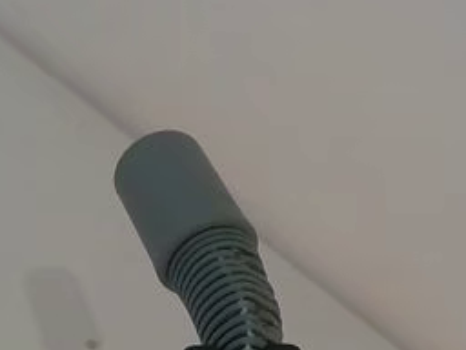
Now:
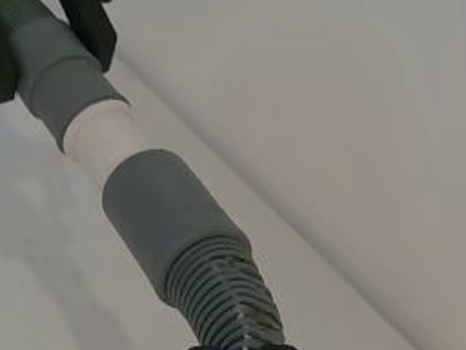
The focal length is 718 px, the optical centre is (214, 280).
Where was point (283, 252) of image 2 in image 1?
[72, 115]
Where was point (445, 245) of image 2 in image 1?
[248, 88]
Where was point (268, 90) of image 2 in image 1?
out of view
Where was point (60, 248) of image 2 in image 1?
out of view
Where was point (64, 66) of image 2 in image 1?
out of view
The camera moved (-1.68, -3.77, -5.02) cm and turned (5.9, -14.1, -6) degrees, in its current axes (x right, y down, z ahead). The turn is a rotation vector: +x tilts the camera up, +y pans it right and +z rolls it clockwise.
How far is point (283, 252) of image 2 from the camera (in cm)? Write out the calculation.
Same point in image 1: (72, 115)
Lens distortion: small
With the camera's turn undone = (72, 115) rotated by (-5.9, 14.1, 6) degrees = (265, 189)
Shift in y = 189 - 252 = -63 px
Pixels from centre = 189 - 280 = -91 px
Depth = (focal length * move down - pixels from centre * move ahead) / shift = (718 * (-3.77) - (-91) * (-5.02)) / (-63) = (-2706.86 - 456.82) / (-63) = -3163.68 / (-63) = 50.2 cm
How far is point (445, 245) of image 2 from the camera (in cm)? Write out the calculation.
Same point in image 1: (248, 88)
Lens distortion: small
With the camera's turn undone = (248, 88) rotated by (-5.9, 14.1, 6) degrees = (445, 173)
Shift in y = 173 - 245 = -72 px
Pixels from centre = 173 - 280 = -107 px
Depth = (focal length * move down - pixels from centre * move ahead) / shift = (718 * (-3.77) - (-107) * (-5.02)) / (-72) = (-2706.86 - 537.14) / (-72) = -3244 / (-72) = 45.1 cm
